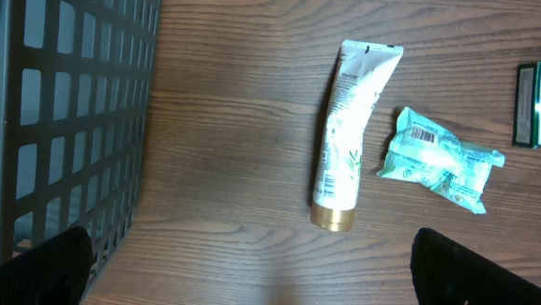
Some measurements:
Which direction and how far sideways to align the fingertips with the teal packet at 440,162 in centimetres? A rough figure will do.
21 cm right.

How far should the hand move laterally to line up with the small green-bordered cardboard box at 530,104 in centimetres? A rough figure will do.
32 cm right.

Quick one: fingertip distance to the grey basket at 49,68 in centimetres? A rough figure will do.
13 cm.

After going 56 cm forward, am I still short of the small green-bordered cardboard box at 530,104?
No.

Along the direction of approach, how far does the teal packet at 440,162 lie ahead of the tips in centimetres? A rough figure will do.
21 cm.

